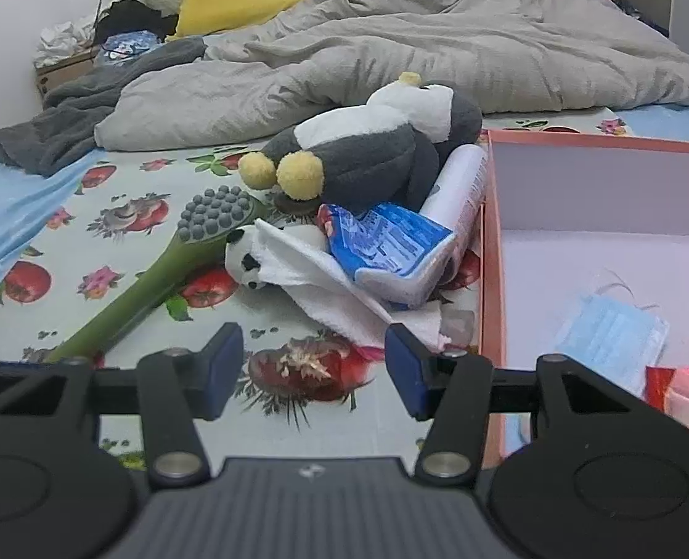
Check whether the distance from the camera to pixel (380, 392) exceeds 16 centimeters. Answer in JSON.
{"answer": true}
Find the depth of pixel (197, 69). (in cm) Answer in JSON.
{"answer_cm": 85.1}
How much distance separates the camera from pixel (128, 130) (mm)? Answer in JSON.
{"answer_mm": 733}
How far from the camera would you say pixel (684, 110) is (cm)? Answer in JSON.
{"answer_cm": 66.9}
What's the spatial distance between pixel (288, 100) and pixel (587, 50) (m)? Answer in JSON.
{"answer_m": 0.605}
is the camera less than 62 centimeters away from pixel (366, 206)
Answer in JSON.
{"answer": true}
